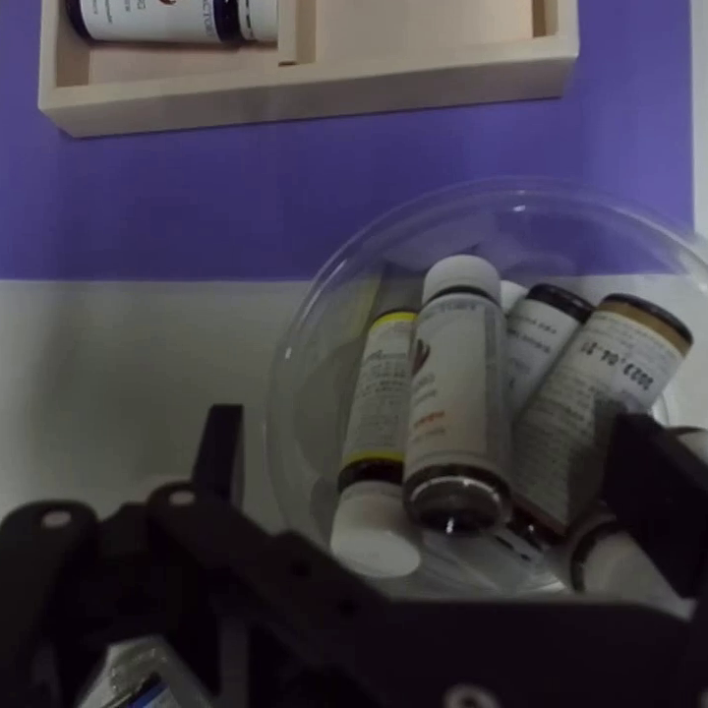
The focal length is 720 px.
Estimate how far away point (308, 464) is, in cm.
24.4
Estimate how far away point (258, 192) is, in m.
0.262
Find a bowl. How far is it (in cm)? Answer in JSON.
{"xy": [518, 187], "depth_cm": 24.3}
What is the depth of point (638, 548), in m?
0.150
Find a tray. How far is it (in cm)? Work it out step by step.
Pixel: (302, 97)
Endpoints: (39, 68), (569, 68)
Size in the image = 569 - 39 = 530 px
True size ≈ 17.9 cm
Depth = focal length · true size / size in the image = 720 · 17.9 / 530 = 24.3 cm
